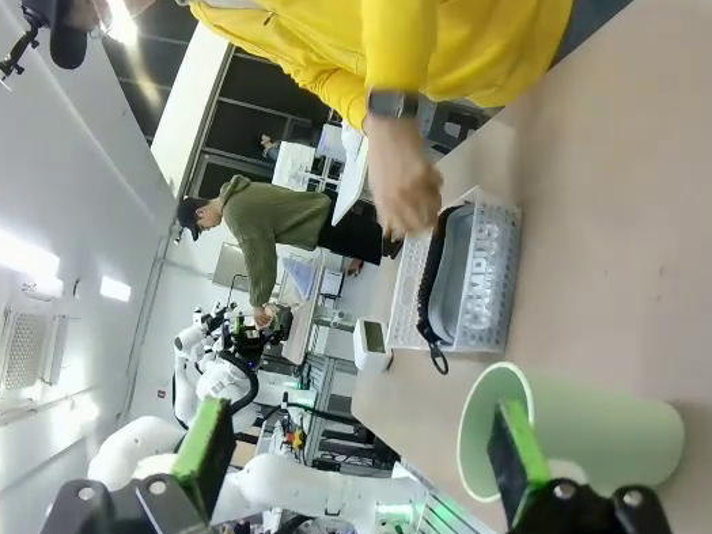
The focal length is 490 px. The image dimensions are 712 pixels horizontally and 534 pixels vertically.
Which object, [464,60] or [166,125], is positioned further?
[166,125]

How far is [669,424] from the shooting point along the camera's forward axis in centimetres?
28.9

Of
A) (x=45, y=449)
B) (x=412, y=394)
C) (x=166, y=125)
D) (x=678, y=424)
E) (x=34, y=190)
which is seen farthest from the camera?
(x=166, y=125)

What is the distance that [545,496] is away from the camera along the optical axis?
9.4cm

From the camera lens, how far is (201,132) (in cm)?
572.8

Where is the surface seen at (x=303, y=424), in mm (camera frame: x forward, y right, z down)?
(2356, -256, 786)

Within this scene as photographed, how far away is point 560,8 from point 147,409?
549.9cm

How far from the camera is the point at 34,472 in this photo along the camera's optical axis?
2.85 m

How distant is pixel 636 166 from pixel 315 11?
0.47 metres

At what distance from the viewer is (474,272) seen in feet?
1.94

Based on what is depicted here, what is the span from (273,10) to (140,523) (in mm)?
719

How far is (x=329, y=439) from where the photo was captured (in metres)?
2.56

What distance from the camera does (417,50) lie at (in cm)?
50.2

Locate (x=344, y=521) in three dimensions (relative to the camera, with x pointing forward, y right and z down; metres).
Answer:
(0.989, -0.021, 0.562)

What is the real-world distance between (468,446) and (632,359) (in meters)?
0.17

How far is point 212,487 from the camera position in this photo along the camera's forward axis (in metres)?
0.11

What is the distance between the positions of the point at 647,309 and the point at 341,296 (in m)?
4.73

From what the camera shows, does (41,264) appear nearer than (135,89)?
Yes

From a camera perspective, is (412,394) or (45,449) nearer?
(412,394)

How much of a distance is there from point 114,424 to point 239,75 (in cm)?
449.0

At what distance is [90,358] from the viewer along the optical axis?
12.613ft

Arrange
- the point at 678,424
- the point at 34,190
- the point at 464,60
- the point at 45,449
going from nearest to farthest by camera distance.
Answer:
the point at 678,424 < the point at 464,60 < the point at 34,190 < the point at 45,449

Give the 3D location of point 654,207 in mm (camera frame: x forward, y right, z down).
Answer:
(380, 266, -52)
